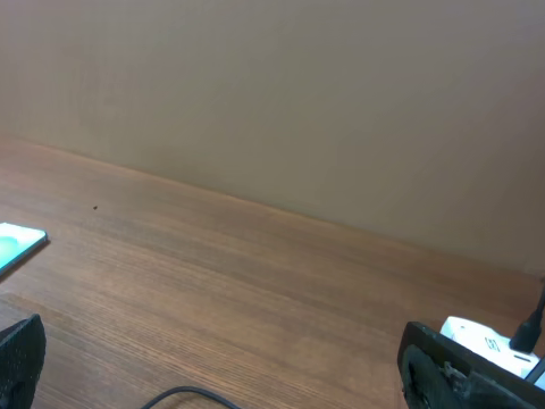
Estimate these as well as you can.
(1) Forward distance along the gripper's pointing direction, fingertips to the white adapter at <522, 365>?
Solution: 0.142 m.
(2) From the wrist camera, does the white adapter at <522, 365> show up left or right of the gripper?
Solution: Right.
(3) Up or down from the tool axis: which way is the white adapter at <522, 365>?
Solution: Down.
